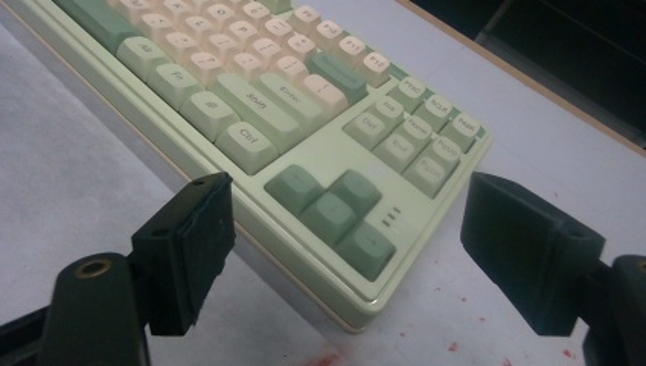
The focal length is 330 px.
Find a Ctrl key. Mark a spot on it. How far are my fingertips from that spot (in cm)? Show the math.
Where the fingertips would meet: pixel (348, 202), depth ≈ 11.2 cm
Ctrl key: pixel (243, 144), depth ≈ 14.0 cm
Ahead = object depth - fingertip depth = 14.0 - 11.2 = 2.8 cm
Right of the fingertips ≈ -4.2 cm
Down from the fingertips ≈ -2.3 cm
Total distance = √(ahead² + right² + down²) = √(2.8² + (-4.2)² + (-2.3)²) = 5.5 cm
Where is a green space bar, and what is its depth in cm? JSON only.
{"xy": [99, 19], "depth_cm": 16.1}
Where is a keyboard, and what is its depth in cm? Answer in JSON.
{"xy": [259, 93], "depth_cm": 16.1}
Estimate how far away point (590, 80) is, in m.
1.32
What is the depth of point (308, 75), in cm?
18.6
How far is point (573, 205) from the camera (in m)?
0.25
